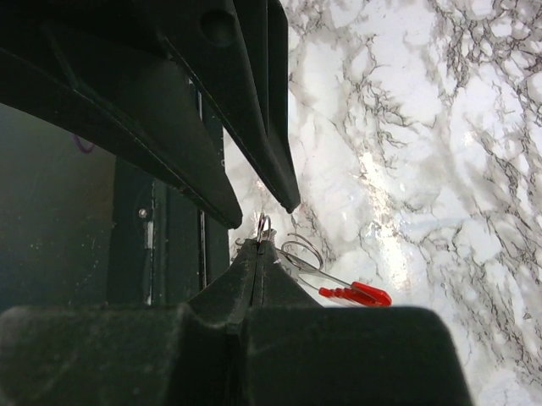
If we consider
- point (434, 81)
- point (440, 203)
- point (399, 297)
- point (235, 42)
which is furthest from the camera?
point (434, 81)

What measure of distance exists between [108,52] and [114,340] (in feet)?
0.308

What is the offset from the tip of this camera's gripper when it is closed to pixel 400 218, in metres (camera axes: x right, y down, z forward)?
(0.139, -0.005, 0.198)

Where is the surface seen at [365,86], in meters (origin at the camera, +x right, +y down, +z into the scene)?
(0.115, -0.148, 0.413)

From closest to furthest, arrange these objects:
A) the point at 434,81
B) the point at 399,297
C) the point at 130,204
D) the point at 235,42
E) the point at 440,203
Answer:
1. the point at 235,42
2. the point at 399,297
3. the point at 440,203
4. the point at 434,81
5. the point at 130,204

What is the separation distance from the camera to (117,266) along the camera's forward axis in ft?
1.355

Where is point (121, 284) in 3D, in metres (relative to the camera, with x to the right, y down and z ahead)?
(-0.185, 0.097, 0.402)

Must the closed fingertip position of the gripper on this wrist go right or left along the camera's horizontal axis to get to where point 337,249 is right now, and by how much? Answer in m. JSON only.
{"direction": "right", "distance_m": 0.074}

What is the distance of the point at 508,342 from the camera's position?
28.6 cm

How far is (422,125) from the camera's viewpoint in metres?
0.376

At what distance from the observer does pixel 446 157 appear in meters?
0.356

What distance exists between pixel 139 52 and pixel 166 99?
0.057 feet

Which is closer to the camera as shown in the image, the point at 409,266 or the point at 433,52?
the point at 409,266

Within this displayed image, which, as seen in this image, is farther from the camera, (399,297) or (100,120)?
(399,297)

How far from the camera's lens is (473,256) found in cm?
31.6

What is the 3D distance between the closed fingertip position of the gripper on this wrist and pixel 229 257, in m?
0.241

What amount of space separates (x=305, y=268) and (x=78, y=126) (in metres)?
0.289

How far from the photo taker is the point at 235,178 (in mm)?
417

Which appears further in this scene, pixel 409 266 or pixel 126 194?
pixel 126 194

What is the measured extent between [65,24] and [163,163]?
0.149 ft

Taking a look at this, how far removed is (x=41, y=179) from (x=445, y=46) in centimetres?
59.4

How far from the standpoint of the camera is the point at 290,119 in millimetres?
425

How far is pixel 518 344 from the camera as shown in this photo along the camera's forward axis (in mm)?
284

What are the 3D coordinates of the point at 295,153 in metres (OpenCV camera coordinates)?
(0.027, -0.063, 0.406)

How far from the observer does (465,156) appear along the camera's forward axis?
351 millimetres

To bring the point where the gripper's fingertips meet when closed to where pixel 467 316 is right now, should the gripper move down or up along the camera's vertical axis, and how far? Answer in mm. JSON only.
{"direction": "down", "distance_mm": 83}

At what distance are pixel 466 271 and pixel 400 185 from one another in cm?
10.6
